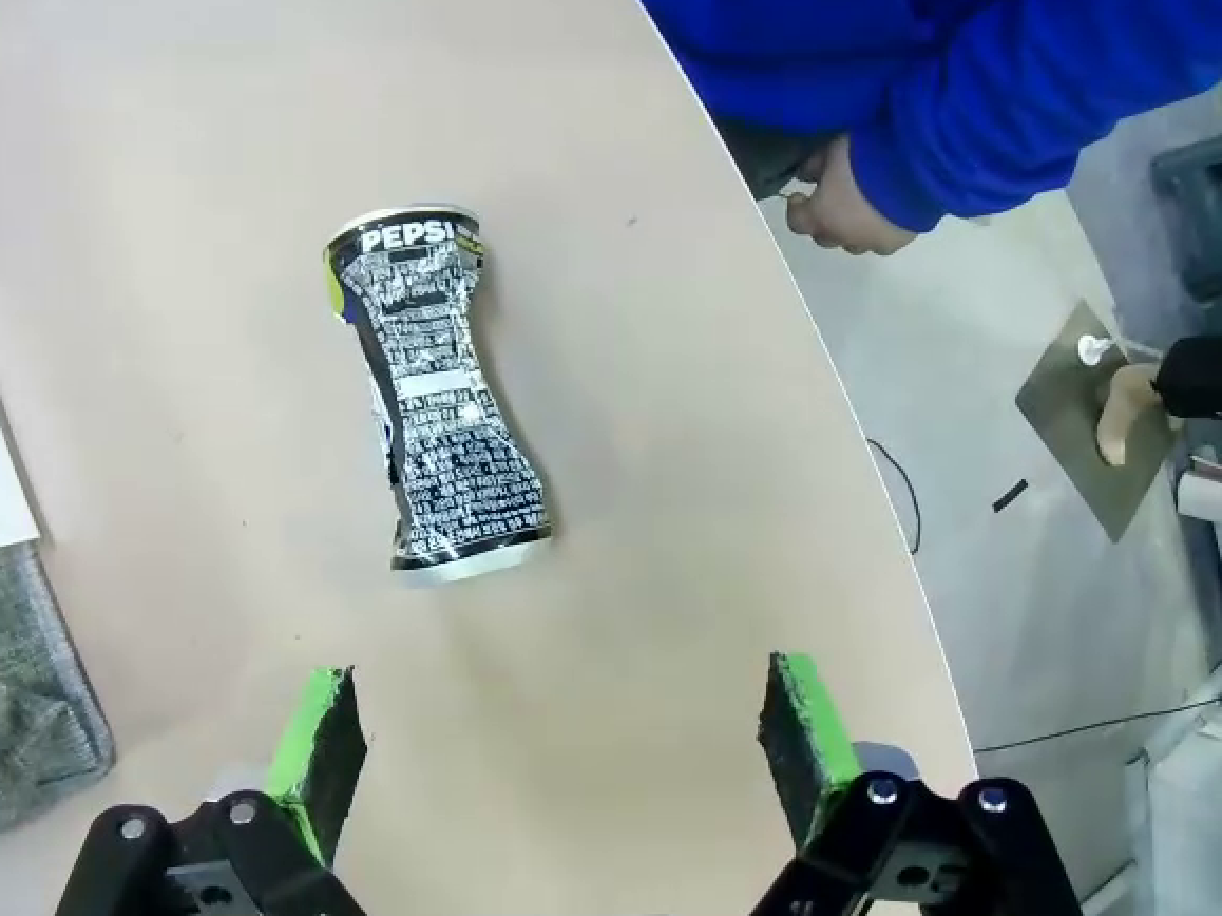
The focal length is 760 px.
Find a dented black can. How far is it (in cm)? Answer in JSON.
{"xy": [437, 421], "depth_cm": 21.8}
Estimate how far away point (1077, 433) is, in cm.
116.4
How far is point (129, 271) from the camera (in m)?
0.256
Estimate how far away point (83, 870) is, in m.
0.076
